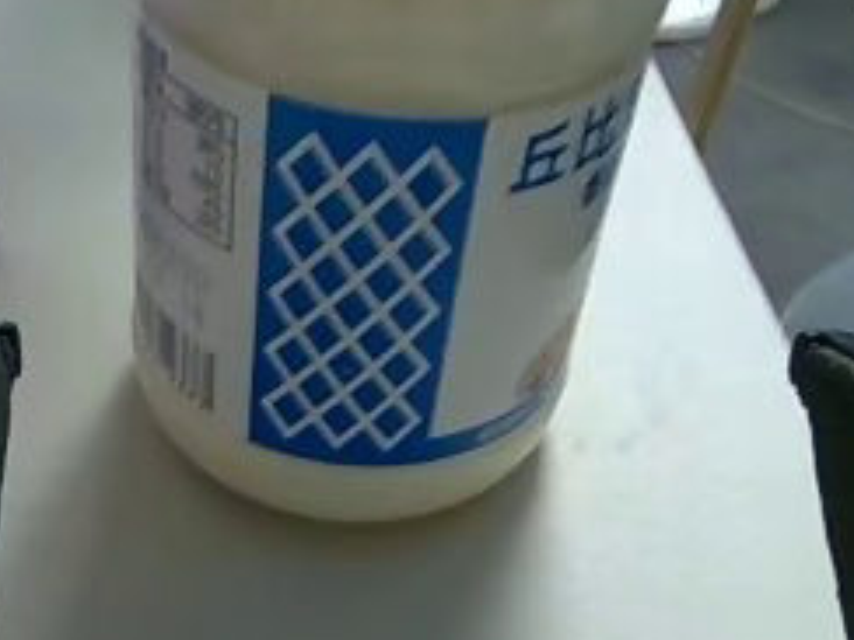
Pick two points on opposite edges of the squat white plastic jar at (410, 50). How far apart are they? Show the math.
Physical size ≈ 5.3 cm
Endpoints: (138, 50), (645, 50)
Apparent size = 645 − 138 = 507 px
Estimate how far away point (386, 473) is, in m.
0.168
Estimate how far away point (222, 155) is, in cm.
14.6
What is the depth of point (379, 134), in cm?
13.9
